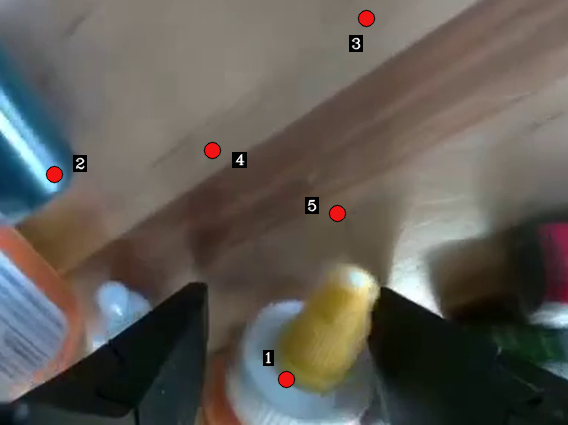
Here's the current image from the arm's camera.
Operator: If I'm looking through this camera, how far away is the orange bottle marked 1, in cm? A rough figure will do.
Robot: 10 cm
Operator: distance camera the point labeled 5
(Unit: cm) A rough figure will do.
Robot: 9 cm
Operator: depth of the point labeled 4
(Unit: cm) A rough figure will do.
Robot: 8 cm
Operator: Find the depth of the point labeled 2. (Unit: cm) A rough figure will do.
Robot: 7 cm
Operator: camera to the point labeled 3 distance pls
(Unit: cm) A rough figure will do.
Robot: 7 cm
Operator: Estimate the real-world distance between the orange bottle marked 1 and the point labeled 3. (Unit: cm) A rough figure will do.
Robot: 7 cm
